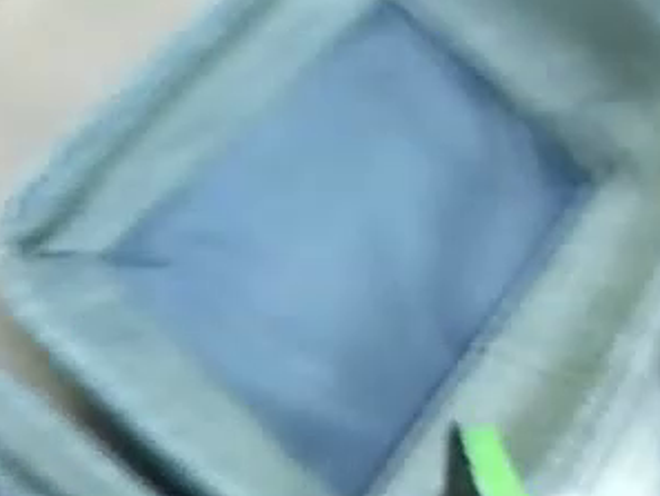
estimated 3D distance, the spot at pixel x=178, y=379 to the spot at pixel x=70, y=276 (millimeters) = 63
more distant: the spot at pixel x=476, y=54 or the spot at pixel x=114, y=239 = spot at pixel x=476, y=54
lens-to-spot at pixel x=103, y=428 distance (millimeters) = 336
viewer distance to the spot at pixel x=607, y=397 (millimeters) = 301
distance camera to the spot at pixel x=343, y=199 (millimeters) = 392
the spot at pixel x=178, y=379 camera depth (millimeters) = 329
